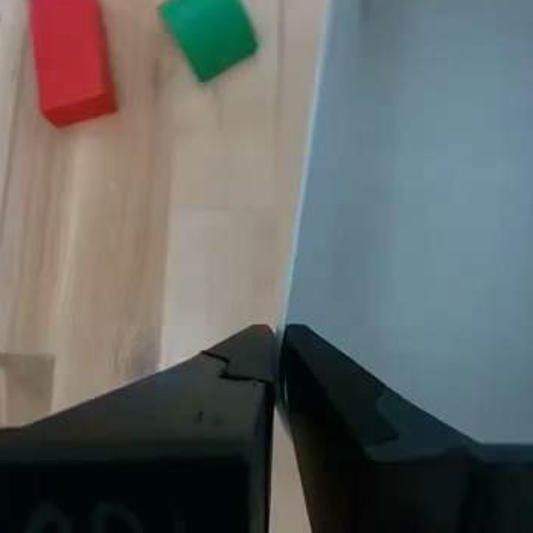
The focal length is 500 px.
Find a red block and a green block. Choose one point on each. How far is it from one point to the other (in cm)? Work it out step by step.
Red block: at (64, 9), depth ≈ 21.9 cm
Green block: at (203, 14), depth ≈ 20.2 cm
Gap in the image plane ≈ 6.4 cm
Depth gap = 21.9 − 20.2 = 1.7 cm
Distance = √(gap in the image plane² + depth gap²) = √(6.4² + 1.7²) = 6.6 cm
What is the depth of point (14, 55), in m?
0.237
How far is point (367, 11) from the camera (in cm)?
20.2
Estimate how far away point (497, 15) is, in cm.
19.1
